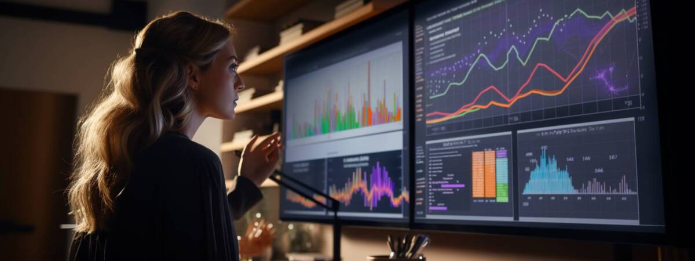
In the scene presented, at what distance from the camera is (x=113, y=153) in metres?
1.27

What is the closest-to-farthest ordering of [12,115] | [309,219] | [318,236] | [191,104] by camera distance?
[191,104] < [309,219] < [318,236] < [12,115]

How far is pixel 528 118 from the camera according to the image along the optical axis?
1.61m

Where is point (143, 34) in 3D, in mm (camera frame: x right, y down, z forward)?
(-438, -206, 1432)

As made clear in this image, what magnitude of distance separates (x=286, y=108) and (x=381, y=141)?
0.76m

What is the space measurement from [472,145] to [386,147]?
0.45 meters

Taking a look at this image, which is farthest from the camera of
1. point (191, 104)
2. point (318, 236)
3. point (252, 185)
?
point (318, 236)

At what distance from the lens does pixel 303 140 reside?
8.89 ft

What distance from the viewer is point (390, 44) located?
2186 mm

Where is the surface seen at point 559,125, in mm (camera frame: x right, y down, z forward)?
(481, -11, 1514)

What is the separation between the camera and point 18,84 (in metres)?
4.73

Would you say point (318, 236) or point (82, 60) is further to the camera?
point (82, 60)

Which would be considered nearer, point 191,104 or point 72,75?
point 191,104

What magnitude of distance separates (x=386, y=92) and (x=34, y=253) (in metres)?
3.55

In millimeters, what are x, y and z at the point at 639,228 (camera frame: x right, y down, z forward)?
(582, 195, 1328)

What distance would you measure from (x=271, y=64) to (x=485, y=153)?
5.91 ft

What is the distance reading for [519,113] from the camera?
5.37ft

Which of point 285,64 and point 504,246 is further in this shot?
point 285,64

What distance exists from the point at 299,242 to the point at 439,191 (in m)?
1.49

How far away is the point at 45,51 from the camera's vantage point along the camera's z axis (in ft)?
15.8

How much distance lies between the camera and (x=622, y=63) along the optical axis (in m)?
1.38

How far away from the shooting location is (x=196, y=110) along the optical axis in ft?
4.73

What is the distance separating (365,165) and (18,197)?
3.39 metres
